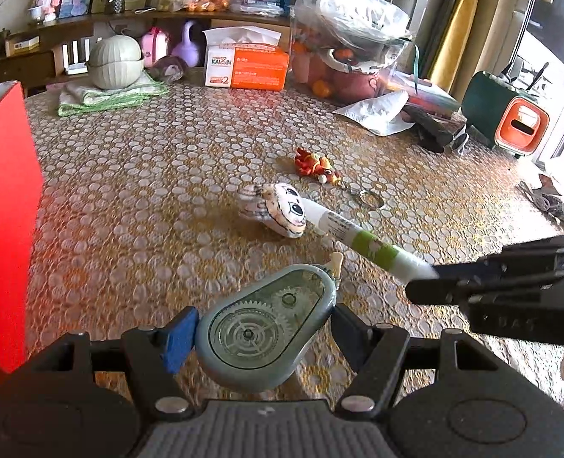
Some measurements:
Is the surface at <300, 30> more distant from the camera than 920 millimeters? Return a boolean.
false
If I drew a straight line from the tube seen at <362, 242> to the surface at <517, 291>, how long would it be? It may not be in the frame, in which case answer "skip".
122 millimeters
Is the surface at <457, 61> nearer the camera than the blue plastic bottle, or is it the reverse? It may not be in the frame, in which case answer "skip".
skip
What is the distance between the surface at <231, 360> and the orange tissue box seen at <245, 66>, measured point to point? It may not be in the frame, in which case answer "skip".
451 millimeters
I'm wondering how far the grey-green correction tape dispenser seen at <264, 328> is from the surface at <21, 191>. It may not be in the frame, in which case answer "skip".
212 millimeters
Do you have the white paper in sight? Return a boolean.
true
